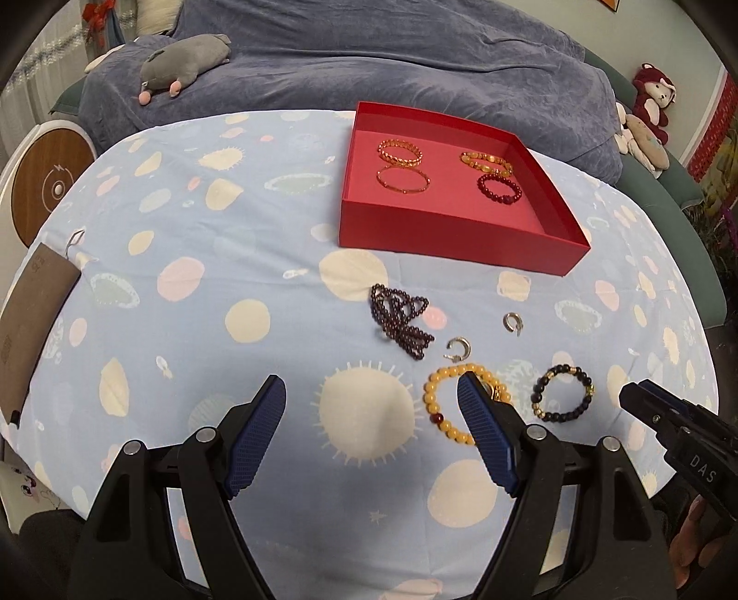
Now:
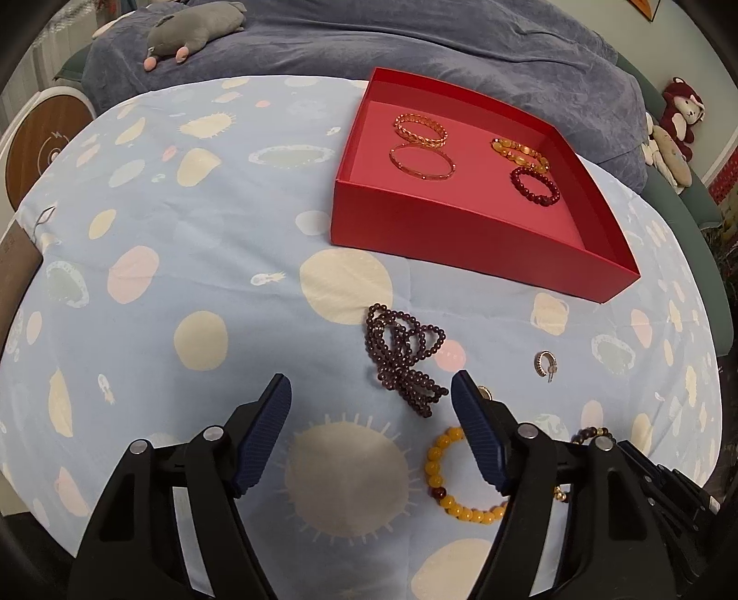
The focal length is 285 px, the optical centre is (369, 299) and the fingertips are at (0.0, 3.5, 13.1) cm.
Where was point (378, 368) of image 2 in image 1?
[382, 328]
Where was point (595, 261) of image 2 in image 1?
[554, 242]
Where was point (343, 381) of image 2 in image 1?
[358, 339]
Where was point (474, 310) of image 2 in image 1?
[451, 286]
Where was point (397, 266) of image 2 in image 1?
[389, 258]
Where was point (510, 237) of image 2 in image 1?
[478, 231]
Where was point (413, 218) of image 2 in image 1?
[397, 222]
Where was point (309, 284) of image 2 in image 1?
[327, 275]
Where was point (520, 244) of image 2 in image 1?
[486, 236]
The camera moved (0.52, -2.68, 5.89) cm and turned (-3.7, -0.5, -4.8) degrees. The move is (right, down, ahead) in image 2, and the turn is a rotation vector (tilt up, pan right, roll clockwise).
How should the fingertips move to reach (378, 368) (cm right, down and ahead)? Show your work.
In image 1: (382, 328)
Lens distortion: small
Corrected for the turn = (382, 328) rotated by (3.7, 0.5, 4.8) degrees = (383, 311)
Parallax in y = 311 - 368 = -57 px
Pixels from centre = 311 - 299 = 12 px
Depth = (focal length × move down - pixels from centre × move ahead) / parallax = (285 × (-2.68) - 12 × 5.89) / (-57) = (-763.8 - 70.68) / (-57) = -834.48 / (-57) = 14.6 cm
Right of the camera = (x - centre x) × depth / focal length = (378 - 369) × 14.6 / 285 = 0.5 cm
Down from the camera = (y - centre y) × depth / focal length = (368 - 299) × 14.6 / 285 = 3.5 cm
From the fingertips = (right, down, depth) - fingertips = (0.5, 3.5, 14.6) - (0.0, 3.5, 13.1) = (0.5, 0.0, 1.5) cm
Between the fingers? maybe
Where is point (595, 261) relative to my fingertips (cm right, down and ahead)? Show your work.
In image 1: (554, 242)
Lens distortion: too large to triangulate
Depth by eye ≈ 14.7 cm
Right of the camera ≈ 15.4 cm
Down from the camera ≈ -2.6 cm
From the fingertips = (right, down, depth) - fingertips = (15.4, -2.6, 14.7) - (0.0, 3.5, 13.1) = (15.4, -6.1, 1.6) cm
Between the fingers? no
